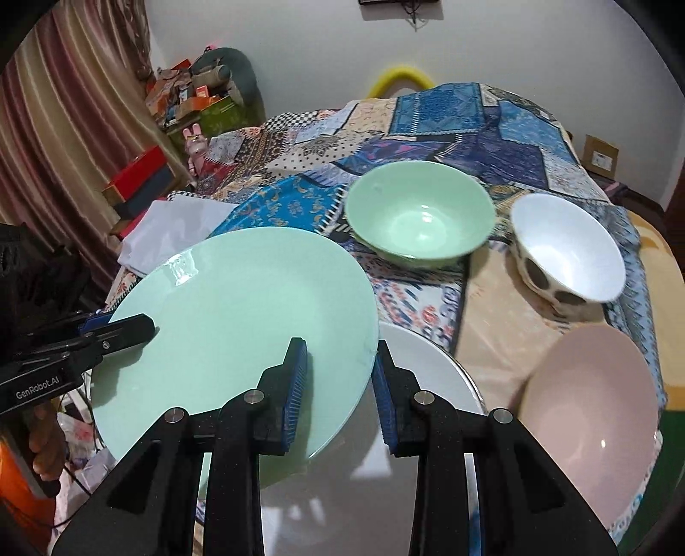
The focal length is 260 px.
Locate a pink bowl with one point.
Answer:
[591,411]

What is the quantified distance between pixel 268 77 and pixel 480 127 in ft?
4.730

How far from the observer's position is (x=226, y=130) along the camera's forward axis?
50.26 inches

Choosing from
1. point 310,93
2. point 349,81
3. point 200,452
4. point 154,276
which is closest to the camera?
point 200,452

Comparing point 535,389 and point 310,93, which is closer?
point 535,389

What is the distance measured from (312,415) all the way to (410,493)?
99 mm

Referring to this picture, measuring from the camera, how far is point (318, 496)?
0.137 meters

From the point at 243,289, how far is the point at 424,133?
60.4 centimetres

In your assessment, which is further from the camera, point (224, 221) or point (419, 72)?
point (419, 72)

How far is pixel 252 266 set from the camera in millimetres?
169

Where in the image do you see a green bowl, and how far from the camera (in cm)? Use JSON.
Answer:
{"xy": [420, 214], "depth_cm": 28.2}

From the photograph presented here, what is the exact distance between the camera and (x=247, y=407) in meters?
0.071

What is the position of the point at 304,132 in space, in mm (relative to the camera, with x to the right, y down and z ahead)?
(-87, -429, 661)

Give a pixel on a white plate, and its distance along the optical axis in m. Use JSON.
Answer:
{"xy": [428, 372], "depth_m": 0.159}

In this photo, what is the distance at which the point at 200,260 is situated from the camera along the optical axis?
0.178 metres

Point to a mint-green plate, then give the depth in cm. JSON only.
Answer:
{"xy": [240, 308], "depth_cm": 15.3}

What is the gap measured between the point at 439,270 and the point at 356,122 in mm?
607

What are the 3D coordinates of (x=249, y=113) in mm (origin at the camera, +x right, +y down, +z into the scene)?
(-547, -1096, 1377)

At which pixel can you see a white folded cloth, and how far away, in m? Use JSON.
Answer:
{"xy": [171, 231], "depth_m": 0.641}

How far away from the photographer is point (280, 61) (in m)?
1.144

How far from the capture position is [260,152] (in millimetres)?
880

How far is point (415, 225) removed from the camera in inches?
10.84
